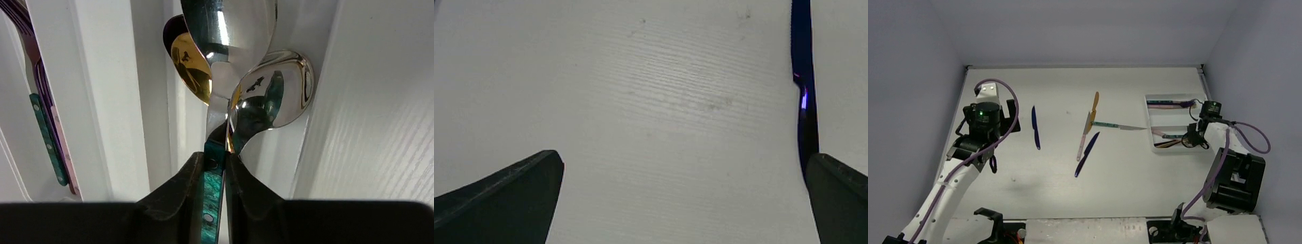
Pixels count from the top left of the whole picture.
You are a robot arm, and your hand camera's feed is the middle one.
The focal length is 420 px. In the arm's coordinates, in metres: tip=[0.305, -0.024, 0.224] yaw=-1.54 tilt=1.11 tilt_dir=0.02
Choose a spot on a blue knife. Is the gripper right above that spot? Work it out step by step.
Blue knife: at (800, 64)
Spot straight below the gripper: (690, 189)
Offset right in the picture ≈ 0.096 m
Offset up in the picture ≈ 0.108 m
Picture right, in the arm's axes = (cos(yaw), sin(yaw)) = (cos(-1.54), sin(-1.54)) = (0.031, -1.000)
Picture up, in the arm's axes = (-sin(yaw), cos(yaw)) = (1.000, 0.031)
Move = offset right × picture right + offset up × picture up = 0.096 × (0.031, -1.000) + 0.108 × (1.000, 0.031) = (0.111, -0.093) m
Goal = tip + move = (0.305, -0.024) + (0.111, -0.093) = (0.416, -0.117) m
Length of the move = √(0.111² + (-0.093)²) = 0.145 m
Lined up (within 0.02 m)? 0.145 ≥ 0.02, so no
